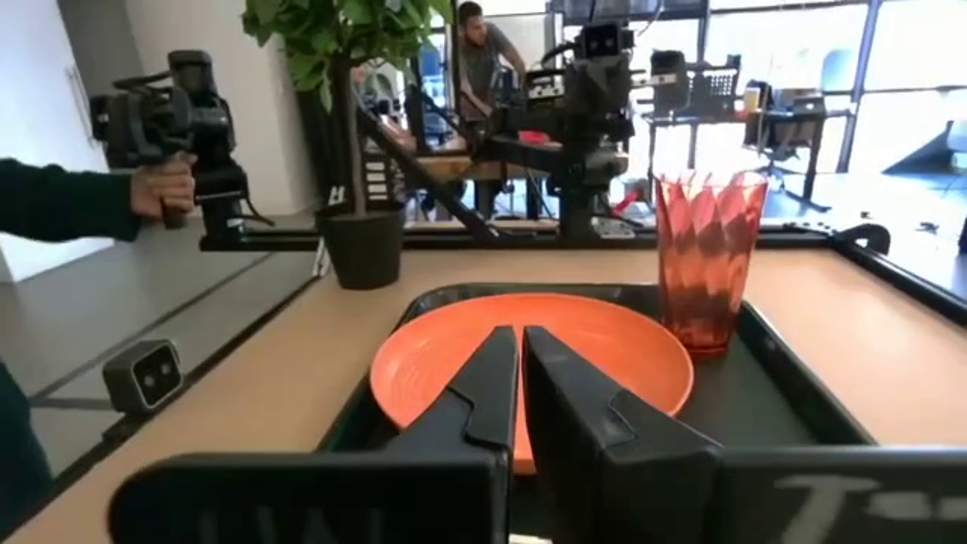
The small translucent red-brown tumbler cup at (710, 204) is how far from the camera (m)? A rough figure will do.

Roughly 0.41 m from the viewpoint.

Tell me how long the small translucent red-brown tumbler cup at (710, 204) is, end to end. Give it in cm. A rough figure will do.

16 cm, roughly.

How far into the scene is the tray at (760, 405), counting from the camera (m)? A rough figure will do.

0.38 m or so.

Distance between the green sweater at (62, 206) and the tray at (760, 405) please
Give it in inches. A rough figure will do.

They're about 30 in apart.

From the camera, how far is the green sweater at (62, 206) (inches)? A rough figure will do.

About 23 in.

